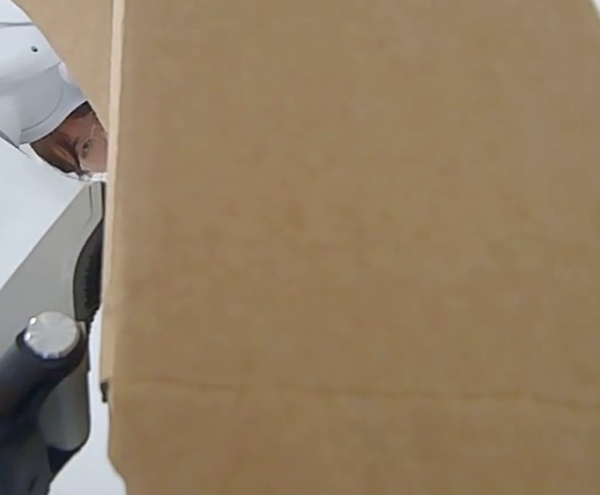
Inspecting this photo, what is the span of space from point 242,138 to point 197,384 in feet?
0.10

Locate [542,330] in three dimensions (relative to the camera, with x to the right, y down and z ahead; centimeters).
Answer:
(2.7, 0.9, 7.3)

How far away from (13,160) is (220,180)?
0.38 m

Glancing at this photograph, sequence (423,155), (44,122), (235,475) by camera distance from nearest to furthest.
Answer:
(235,475)
(423,155)
(44,122)

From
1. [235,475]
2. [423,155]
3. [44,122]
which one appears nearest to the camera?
[235,475]

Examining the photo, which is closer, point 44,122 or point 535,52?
point 535,52

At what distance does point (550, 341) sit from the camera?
73 millimetres

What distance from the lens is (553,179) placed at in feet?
0.27

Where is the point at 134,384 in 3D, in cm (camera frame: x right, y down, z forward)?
(-1.7, 1.4, 5.7)

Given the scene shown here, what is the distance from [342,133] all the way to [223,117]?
0.02 metres

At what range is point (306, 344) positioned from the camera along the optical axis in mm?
65

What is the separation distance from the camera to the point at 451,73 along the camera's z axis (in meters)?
0.09

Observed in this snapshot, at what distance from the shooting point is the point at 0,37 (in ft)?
1.43

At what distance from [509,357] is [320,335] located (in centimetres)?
2.1

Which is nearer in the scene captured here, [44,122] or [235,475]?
[235,475]

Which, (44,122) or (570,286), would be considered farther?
(44,122)

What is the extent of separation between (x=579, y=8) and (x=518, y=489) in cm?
7.4

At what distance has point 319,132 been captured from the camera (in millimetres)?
76

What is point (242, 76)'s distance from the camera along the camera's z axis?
77 mm

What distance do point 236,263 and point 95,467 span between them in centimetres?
37.5

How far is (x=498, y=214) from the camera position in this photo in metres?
0.08

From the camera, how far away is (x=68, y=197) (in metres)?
0.41

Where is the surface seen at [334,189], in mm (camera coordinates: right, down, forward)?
(4, -8, 73)
